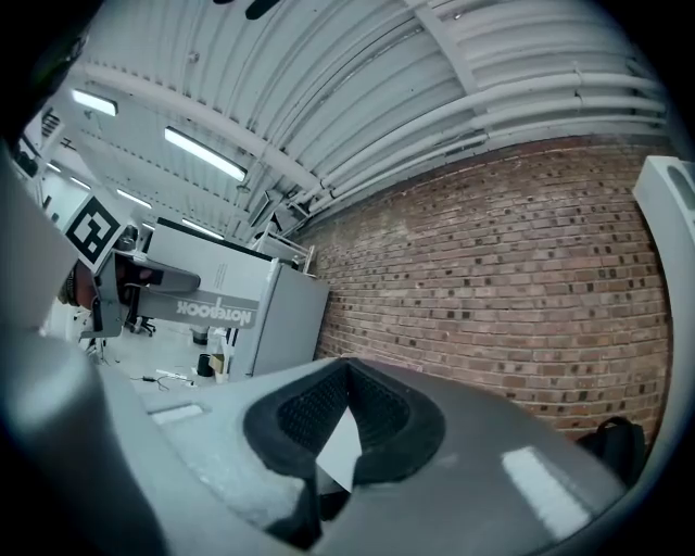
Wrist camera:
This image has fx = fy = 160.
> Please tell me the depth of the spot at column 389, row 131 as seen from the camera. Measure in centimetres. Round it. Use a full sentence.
The distance between the lens and the spot at column 389, row 131 is 122 cm.
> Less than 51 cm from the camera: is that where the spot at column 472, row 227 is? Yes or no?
no
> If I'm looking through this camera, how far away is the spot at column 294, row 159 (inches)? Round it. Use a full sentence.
Measured from the camera, the spot at column 294, row 159 is 68 in away.
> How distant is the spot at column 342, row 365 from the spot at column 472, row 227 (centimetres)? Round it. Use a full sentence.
The Euclidean distance from the spot at column 472, row 227 to the spot at column 342, row 365 measures 111 cm.
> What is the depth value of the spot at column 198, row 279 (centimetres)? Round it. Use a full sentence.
The camera is separated from the spot at column 198, row 279 by 19 cm.
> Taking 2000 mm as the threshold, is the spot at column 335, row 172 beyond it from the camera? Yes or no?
no
